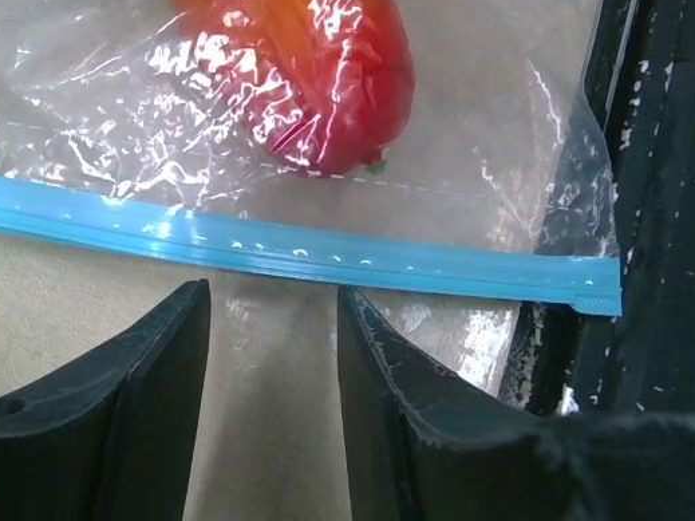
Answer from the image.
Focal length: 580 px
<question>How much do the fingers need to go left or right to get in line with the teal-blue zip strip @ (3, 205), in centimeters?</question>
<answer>Something like 6.5 centimeters left.</answer>
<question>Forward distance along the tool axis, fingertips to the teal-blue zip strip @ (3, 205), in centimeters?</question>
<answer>Still 1.2 centimeters.</answer>
